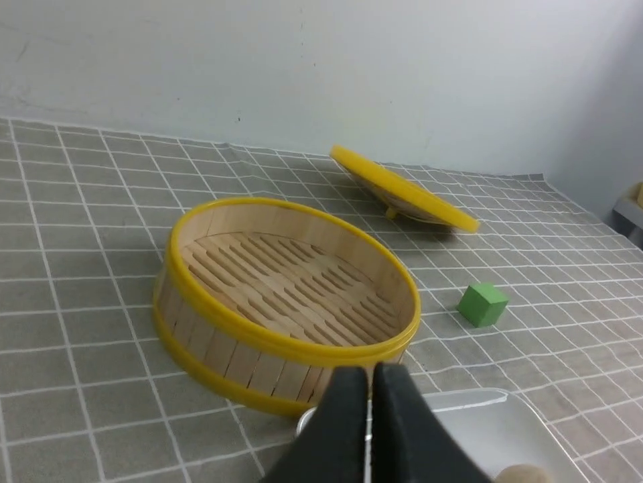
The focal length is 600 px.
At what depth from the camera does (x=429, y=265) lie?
0.762 meters

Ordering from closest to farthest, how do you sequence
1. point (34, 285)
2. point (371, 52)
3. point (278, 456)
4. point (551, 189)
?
point (278, 456) → point (34, 285) → point (371, 52) → point (551, 189)

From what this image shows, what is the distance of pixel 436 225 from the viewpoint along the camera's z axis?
0.880 m

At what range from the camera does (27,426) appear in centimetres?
38.7

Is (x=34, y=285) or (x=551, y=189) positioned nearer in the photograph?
(x=34, y=285)

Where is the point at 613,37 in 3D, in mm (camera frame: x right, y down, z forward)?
(544, -381, 1117)

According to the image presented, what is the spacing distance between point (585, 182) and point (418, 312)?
0.993m

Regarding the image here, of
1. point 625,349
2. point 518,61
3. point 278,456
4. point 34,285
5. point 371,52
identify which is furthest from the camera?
point 518,61

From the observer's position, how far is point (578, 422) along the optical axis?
0.582m

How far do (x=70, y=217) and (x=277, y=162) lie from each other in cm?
35.0

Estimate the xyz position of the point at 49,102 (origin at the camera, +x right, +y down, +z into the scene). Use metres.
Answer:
(-0.331, -0.170, 0.761)

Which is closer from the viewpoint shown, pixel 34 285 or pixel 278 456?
pixel 278 456

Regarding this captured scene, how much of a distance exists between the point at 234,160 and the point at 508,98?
0.544 metres

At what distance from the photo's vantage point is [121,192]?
2.180 feet

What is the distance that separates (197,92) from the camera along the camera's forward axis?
2.724ft

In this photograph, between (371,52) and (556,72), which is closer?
(371,52)

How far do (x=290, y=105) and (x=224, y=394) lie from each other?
54.2 cm

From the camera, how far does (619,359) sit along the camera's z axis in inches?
28.29

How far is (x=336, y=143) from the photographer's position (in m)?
0.973

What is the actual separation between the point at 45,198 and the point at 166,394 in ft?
0.894

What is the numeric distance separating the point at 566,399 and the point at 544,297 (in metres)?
0.209

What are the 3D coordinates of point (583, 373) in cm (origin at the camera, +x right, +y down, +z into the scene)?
(29.2, 14.7, 66.4)

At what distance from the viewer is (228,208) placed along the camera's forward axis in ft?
1.890
